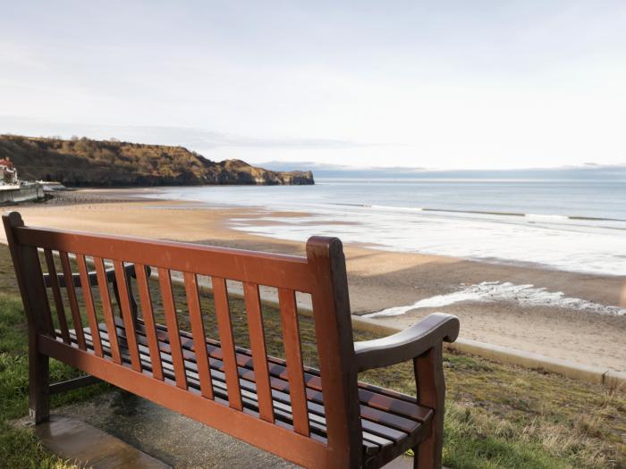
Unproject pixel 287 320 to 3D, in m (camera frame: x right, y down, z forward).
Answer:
(-0.08, 0.27, 1.65)

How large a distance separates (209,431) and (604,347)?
4785 millimetres

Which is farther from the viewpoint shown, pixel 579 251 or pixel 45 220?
pixel 45 220

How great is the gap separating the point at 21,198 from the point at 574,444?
4378 centimetres

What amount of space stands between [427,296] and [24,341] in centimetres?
590

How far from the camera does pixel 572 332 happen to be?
652cm

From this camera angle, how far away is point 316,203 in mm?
52688

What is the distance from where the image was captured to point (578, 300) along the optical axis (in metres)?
8.70

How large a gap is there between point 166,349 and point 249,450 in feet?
2.32

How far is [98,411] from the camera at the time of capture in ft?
10.5

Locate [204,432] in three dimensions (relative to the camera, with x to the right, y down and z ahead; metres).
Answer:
(-0.60, 1.10, 2.93)

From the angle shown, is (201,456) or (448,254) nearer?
(201,456)

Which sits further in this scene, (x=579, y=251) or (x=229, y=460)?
(x=579, y=251)

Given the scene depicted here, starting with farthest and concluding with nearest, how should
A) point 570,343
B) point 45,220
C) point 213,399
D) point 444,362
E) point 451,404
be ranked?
point 45,220 → point 570,343 → point 444,362 → point 451,404 → point 213,399

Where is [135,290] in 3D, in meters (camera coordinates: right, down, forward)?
(-2.50, 0.79, 7.49)

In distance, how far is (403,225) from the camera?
2448 centimetres

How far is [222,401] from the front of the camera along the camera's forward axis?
205 cm

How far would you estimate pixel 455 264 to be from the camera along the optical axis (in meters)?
12.1

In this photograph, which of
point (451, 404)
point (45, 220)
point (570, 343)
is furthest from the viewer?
point (45, 220)

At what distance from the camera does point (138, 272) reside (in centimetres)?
216

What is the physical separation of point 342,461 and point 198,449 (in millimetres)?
1345

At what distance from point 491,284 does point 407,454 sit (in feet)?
25.0

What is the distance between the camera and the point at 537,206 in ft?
155
